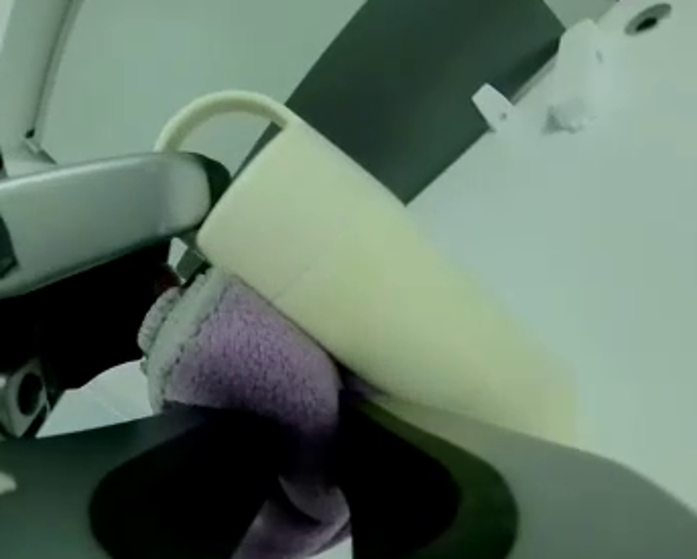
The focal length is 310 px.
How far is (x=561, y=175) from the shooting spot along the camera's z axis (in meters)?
0.24

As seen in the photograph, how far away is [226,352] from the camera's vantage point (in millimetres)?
84

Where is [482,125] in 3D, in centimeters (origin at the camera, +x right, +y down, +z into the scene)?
(20.4, -22.5, 41.1)

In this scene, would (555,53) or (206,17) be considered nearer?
(555,53)

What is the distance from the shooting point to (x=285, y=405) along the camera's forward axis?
88 mm

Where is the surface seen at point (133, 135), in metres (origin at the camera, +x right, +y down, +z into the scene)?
(-0.568, -0.377, 0.644)

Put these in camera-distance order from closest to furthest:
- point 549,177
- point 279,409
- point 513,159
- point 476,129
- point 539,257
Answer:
point 279,409
point 539,257
point 549,177
point 513,159
point 476,129

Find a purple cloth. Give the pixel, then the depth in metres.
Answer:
(248, 366), 0.085 metres

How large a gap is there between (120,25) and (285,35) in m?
0.44

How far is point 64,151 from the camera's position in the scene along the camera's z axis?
67.8 cm

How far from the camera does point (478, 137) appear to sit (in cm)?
42.3

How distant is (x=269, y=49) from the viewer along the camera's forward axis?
522 millimetres

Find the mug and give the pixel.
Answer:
[372,289]

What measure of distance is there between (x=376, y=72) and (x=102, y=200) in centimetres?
42.8

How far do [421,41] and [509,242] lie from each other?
0.31 meters

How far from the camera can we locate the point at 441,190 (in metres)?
0.43

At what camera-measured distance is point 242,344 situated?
85mm

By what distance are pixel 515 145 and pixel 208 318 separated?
1.275 ft

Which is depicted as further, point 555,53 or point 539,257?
point 555,53
